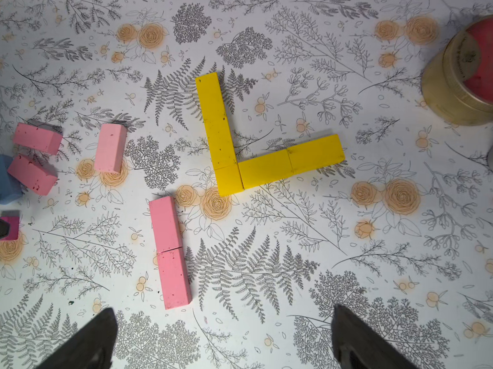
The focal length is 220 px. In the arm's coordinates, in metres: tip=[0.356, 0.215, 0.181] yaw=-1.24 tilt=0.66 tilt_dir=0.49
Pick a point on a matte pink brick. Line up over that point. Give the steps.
Matte pink brick: at (172, 265)
Where the gripper would land: (240, 268)
Gap right in the picture ≈ -0.080 m
Gap up in the picture ≈ 0.003 m
Picture right, in the arm's axes = (cos(yaw), sin(yaw)) = (cos(-1.24), sin(-1.24)) = (0.325, -0.946)
Picture up, in the arm's axes = (-sin(yaw), cos(yaw)) = (0.946, 0.325)
Move = gap right × picture right + gap up × picture up = -0.080 × (0.325, -0.946) + 0.003 × (0.946, 0.325) = (-0.023, 0.077) m
Target = tip + move = (0.356, 0.215) + (-0.023, 0.077) = (0.333, 0.292) m
Length of the move = √((-0.023)² + 0.077²) = 0.080 m
Lined up to begin with (within 0.02 m)? 0.080 ≥ 0.02, so no
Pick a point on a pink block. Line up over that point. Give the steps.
Pink block: at (112, 138)
Where the gripper would land: (240, 268)
Gap right in the picture ≈ -0.168 m
Gap up in the picture ≈ 0.156 m
Picture right, in the arm's axes = (cos(yaw), sin(yaw)) = (cos(-1.24), sin(-1.24)) = (0.325, -0.946)
Picture up, in the arm's axes = (-sin(yaw), cos(yaw)) = (0.946, 0.325)
Move = gap right × picture right + gap up × picture up = -0.168 × (0.325, -0.946) + 0.156 × (0.946, 0.325) = (0.093, 0.210) m
Target = tip + move = (0.356, 0.215) + (0.093, 0.210) = (0.449, 0.425) m
Length of the move = √(0.093² + 0.210²) = 0.230 m
Lined up to begin with (within 0.02 m)? 0.230 ≥ 0.02, so no
